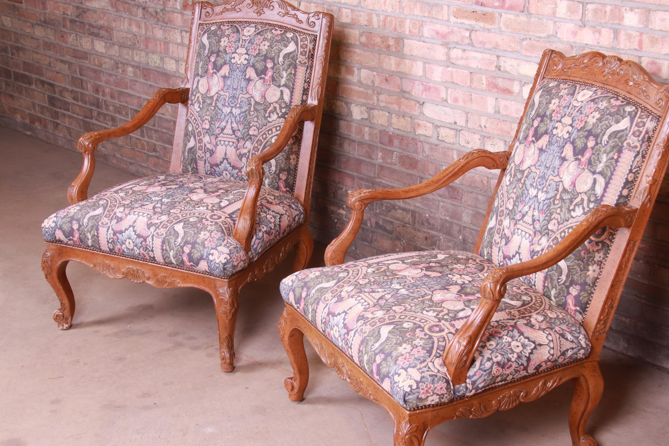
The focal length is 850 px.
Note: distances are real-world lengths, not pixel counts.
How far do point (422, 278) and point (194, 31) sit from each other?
1610 mm

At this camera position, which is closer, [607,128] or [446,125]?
[607,128]

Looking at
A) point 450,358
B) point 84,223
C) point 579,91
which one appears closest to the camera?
point 450,358

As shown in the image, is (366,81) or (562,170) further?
(366,81)

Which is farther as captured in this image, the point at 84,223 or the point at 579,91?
the point at 84,223

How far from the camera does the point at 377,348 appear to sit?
6.90ft

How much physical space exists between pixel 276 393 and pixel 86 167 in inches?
44.8

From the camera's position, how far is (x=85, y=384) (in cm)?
279

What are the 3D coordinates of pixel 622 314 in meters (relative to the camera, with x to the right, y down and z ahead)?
(0.99, 0.31, 2.88)

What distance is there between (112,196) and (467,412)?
5.02 feet

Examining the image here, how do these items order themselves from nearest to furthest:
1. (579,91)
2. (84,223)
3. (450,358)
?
(450,358) < (579,91) < (84,223)

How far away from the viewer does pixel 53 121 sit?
5.25m

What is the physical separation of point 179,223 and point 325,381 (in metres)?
0.71

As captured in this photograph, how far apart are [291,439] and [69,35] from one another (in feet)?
10.6

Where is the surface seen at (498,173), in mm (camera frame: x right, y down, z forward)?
(592, -178, 3055)

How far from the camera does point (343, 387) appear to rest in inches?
109

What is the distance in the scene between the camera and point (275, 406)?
2.66 m

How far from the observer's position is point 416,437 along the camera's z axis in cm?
206

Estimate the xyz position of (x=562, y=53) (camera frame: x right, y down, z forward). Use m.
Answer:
(0.74, -0.55, 2.73)

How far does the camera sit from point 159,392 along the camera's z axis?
2737 mm

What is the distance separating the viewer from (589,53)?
2.43m

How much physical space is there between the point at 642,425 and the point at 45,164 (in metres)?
3.68

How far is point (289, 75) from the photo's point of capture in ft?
10.4
